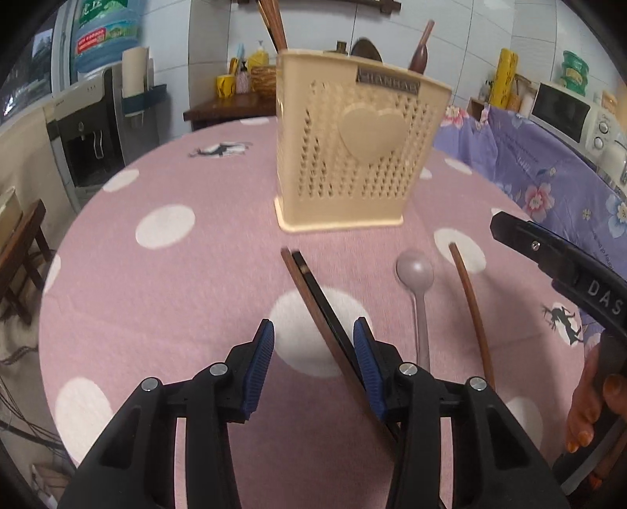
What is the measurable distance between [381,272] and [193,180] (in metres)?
0.258

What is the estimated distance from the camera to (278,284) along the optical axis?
0.584ft

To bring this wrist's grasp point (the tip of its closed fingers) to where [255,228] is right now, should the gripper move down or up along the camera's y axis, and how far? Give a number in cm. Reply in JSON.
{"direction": "up", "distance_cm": 6.6}

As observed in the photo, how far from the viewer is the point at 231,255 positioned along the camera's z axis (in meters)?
0.193

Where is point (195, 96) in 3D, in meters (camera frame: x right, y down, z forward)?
(-0.453, -0.635, 0.674)

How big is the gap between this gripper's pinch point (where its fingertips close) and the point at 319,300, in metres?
0.035

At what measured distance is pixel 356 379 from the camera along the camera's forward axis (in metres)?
0.132

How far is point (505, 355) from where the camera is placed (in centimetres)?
14.5

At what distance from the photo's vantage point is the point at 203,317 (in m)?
0.152

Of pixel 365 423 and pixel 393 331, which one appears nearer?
pixel 365 423

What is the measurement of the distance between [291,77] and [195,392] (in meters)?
0.169

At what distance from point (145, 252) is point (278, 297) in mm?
136

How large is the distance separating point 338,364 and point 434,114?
20.2 cm

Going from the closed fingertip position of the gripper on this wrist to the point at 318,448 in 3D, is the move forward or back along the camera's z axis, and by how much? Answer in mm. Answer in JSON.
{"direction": "back", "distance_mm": 28}

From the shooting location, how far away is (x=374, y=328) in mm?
159

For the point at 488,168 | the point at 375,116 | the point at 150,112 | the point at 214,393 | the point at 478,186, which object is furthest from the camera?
the point at 488,168

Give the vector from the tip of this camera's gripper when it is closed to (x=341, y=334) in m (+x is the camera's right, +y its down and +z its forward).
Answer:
(0.017, 0.011, 0.017)

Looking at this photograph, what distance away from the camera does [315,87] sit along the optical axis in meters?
0.125

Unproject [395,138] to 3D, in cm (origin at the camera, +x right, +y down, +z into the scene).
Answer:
(6.5, -9.9, 16.4)

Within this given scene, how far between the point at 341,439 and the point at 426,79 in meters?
0.246

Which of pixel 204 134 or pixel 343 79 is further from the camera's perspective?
pixel 204 134

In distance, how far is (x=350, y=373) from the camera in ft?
0.440

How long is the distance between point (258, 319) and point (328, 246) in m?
0.091

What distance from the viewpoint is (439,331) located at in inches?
6.29

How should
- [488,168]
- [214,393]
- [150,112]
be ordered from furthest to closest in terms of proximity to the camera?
[488,168]
[150,112]
[214,393]

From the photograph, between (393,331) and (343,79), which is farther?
(393,331)

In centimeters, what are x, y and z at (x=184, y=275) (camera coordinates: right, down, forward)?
(-10.4, 1.0, 17.4)
